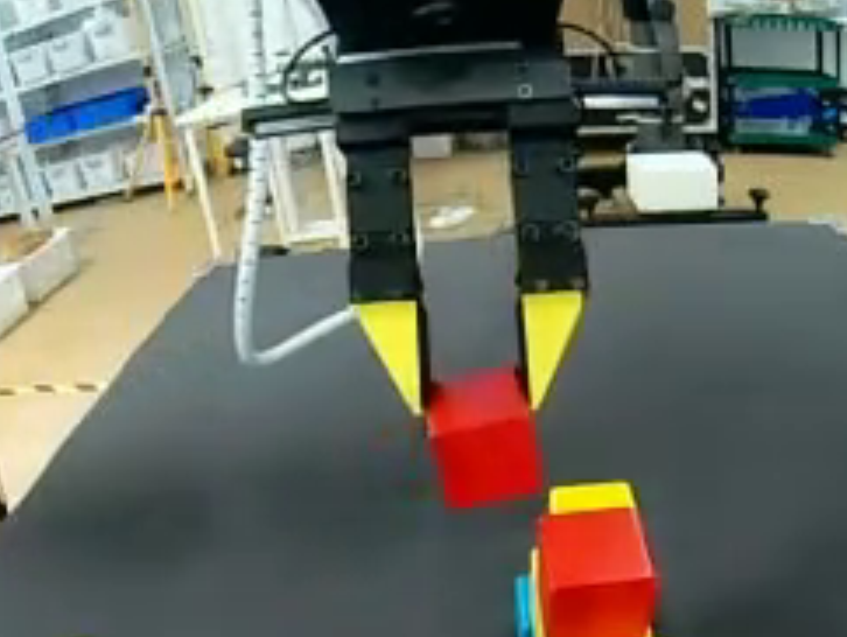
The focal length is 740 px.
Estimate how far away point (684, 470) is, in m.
0.39
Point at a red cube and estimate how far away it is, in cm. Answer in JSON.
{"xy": [481, 414], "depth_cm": 22.0}
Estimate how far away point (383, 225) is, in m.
0.23
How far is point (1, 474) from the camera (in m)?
1.93
